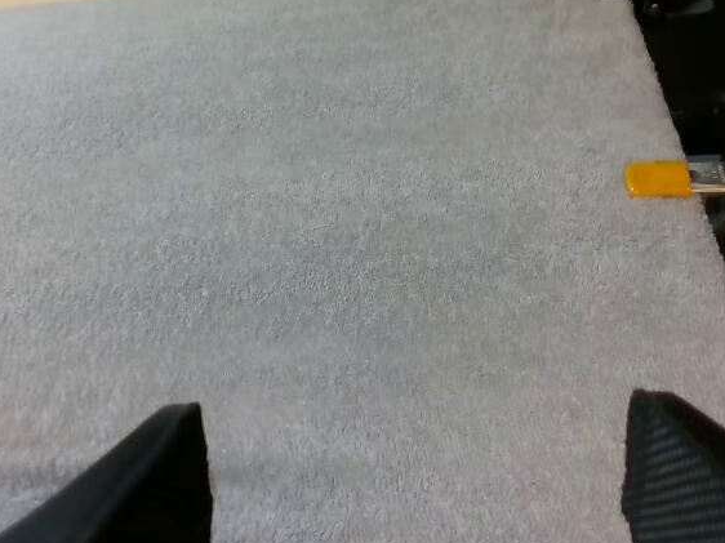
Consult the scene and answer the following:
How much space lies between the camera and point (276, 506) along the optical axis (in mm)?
357

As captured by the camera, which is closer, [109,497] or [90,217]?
[109,497]

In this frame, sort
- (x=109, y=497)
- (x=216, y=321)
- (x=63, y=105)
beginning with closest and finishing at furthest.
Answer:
(x=109, y=497) → (x=216, y=321) → (x=63, y=105)

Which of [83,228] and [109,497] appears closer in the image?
[109,497]

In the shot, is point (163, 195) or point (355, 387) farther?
point (163, 195)

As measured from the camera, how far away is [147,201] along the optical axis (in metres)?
0.504

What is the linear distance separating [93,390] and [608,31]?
0.419 m

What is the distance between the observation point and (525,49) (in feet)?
1.837

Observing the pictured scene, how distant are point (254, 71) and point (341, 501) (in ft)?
1.150

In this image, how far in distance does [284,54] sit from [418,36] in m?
0.102

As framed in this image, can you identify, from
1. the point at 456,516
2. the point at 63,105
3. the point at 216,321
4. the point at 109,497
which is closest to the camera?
the point at 109,497

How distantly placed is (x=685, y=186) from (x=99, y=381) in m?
0.339

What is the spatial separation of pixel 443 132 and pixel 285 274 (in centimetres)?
14.8

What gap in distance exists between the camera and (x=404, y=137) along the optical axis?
51.2 centimetres

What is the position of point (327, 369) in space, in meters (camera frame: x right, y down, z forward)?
(-0.018, 0.050, 0.401)

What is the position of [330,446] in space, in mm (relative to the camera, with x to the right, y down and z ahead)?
(-15, 83, 373)

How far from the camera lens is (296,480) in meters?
0.364

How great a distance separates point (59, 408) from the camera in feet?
1.336

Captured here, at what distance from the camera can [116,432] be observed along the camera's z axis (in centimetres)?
39.3

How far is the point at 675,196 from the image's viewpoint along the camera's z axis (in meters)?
0.445

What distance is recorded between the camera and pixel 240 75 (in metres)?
0.586

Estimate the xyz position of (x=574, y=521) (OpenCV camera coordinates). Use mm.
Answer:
(90, 106, 333)

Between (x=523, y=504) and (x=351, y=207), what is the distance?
209 mm
